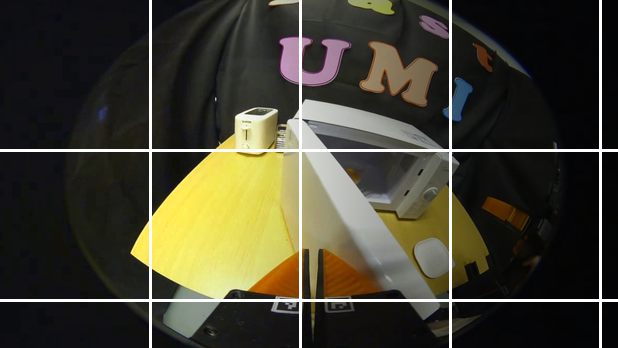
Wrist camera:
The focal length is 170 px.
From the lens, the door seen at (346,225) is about 0.115 m away.
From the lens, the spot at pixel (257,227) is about 0.333 m away.
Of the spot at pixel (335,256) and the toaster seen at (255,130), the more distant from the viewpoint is the toaster seen at (255,130).
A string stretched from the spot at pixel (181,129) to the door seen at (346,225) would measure 0.746 m.
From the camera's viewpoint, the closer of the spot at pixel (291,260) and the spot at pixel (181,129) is the spot at pixel (291,260).
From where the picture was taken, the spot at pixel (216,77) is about 0.581 m away.
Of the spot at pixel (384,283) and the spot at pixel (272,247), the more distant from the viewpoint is the spot at pixel (272,247).
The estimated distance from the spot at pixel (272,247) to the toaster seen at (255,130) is 0.423 m.
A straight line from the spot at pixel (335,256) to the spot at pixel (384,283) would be 0.050 m long.
